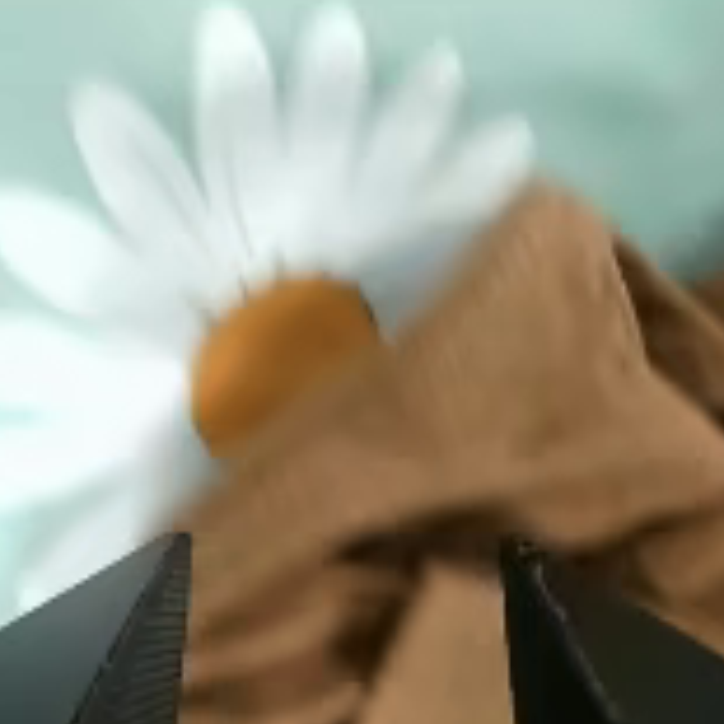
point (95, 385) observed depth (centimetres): 19
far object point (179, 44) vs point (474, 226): point (474, 226)
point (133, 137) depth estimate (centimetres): 18
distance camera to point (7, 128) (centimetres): 17
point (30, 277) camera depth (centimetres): 18
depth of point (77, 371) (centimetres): 19
